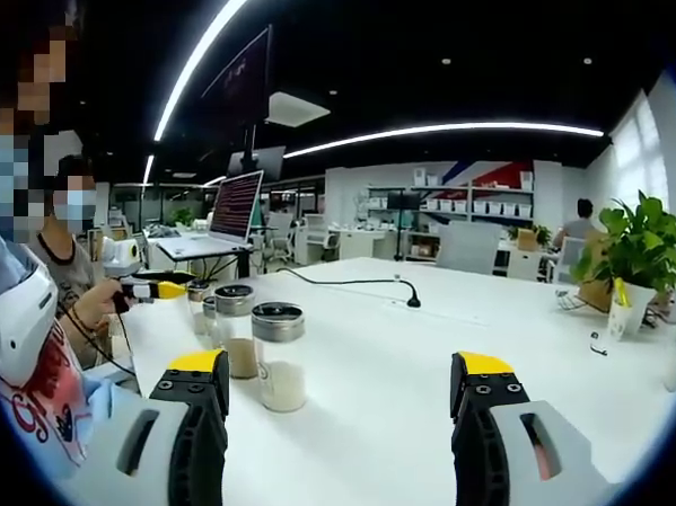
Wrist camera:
[request] depth from camera for the spot at pixel (518, 184)
Answer in a sentence.
[reply] As far as I can tell, the spot at pixel (518, 184) is 373 cm from the camera.
[request] Nearer to camera: the spot at pixel (293, 161), or the spot at pixel (268, 389)? Answer in a sentence.
[reply] Of the two, the spot at pixel (293, 161) and the spot at pixel (268, 389), the one nearest the camera is the spot at pixel (268, 389).
[request] Guess how far the spot at pixel (181, 407) is from the lens. Answer in a sentence.
[reply] Seen from the camera, the spot at pixel (181, 407) lies at a depth of 5 cm.
[request] Need to know the nearer one: the spot at pixel (204, 253) or the spot at pixel (180, 74). Answer in a sentence.
[reply] Between the spot at pixel (180, 74) and the spot at pixel (204, 253), the nearer to the camera turns out to be the spot at pixel (204, 253).
[request] Compute the depth of the spot at pixel (327, 246) in camera coordinates. Answer in a sentence.
[reply] Relative to the camera, the spot at pixel (327, 246) sits at a depth of 402 cm.
[request] Taking depth into account, what's the distance between the spot at pixel (180, 74) and the spot at pixel (204, 253)? Answer in a sentence.
[reply] Going straight from the spot at pixel (180, 74) to the spot at pixel (204, 253) covers 276 cm.
[request] Now find how far the spot at pixel (518, 184) is from the spot at pixel (268, 389). Answer in a sentence.
[reply] The vector from the spot at pixel (268, 389) to the spot at pixel (518, 184) has a length of 540 cm.
